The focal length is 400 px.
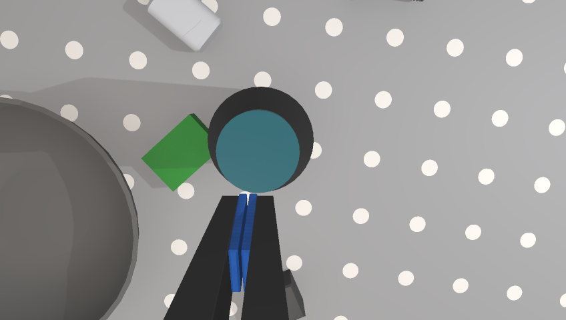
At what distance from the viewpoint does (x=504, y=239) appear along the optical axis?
11.62 inches

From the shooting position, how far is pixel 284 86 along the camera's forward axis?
274 mm

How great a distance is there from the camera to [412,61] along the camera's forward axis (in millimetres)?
274

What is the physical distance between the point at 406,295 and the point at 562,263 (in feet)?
0.395

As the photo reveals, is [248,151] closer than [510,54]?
Yes

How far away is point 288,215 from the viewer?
11.32 inches

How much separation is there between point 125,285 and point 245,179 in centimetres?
14.4

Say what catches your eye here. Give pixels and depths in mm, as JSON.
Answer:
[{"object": "bottle", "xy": [260, 139], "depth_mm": 142}, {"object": "bowl", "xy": [61, 219], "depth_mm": 279}, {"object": "block", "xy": [179, 152], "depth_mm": 262}, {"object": "plug", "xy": [187, 21], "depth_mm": 246}]

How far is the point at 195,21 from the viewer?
247 millimetres

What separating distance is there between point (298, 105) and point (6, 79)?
21.3cm

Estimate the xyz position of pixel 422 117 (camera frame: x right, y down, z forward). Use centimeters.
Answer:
(9.8, -3.0, 28.0)

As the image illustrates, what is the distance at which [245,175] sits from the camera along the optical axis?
14.4 cm

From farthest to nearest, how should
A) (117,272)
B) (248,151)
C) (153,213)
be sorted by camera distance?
(153,213) > (117,272) > (248,151)

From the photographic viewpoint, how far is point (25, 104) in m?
0.223

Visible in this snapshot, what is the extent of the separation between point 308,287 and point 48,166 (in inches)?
7.95

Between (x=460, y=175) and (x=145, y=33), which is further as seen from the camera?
(x=460, y=175)

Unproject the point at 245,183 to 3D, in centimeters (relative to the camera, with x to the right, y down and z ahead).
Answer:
(-1.4, 0.8, 14.5)

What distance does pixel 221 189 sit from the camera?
0.283 meters
